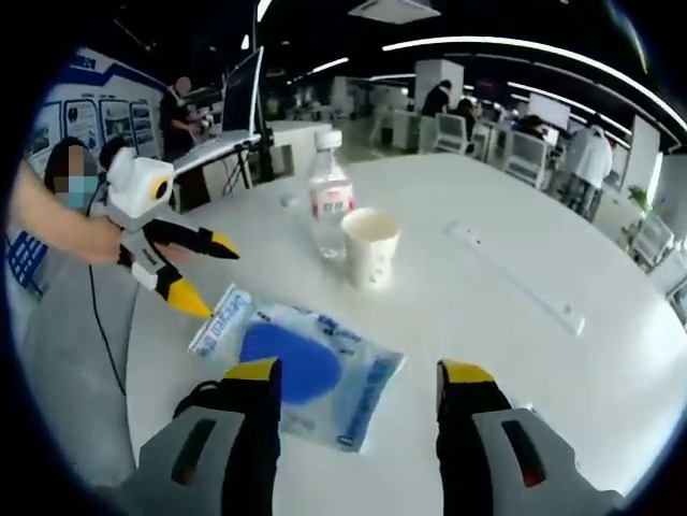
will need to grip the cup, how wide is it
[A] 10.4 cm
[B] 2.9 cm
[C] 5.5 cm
C

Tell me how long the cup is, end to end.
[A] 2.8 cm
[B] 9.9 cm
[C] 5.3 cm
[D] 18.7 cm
B

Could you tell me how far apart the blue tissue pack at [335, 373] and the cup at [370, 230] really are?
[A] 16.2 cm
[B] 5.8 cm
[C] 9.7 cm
A

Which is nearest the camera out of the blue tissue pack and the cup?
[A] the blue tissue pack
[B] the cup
A

